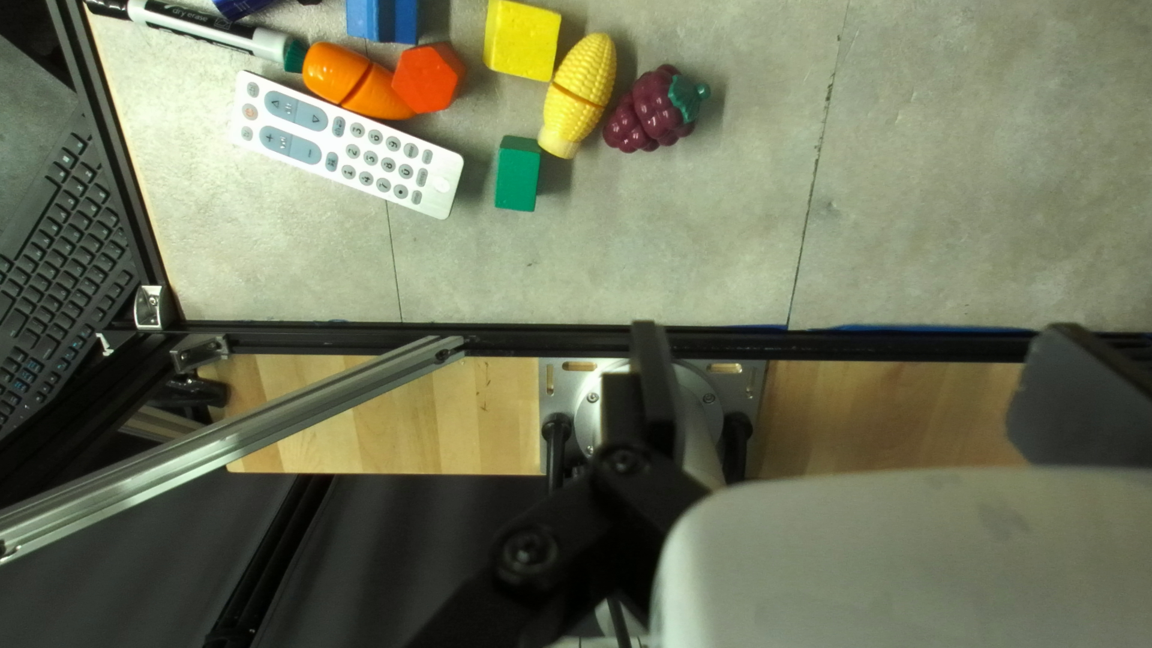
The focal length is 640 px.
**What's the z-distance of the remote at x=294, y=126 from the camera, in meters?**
~0.416 meters.

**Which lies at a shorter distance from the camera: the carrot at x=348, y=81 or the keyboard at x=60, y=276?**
The carrot.

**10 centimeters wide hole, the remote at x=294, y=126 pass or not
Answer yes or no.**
Yes.

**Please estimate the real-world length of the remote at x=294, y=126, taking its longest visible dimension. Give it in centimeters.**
~15.1 centimeters.

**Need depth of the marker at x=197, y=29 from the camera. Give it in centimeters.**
~39.3 centimeters.

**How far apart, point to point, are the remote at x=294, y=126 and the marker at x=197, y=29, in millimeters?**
~75 millimeters.

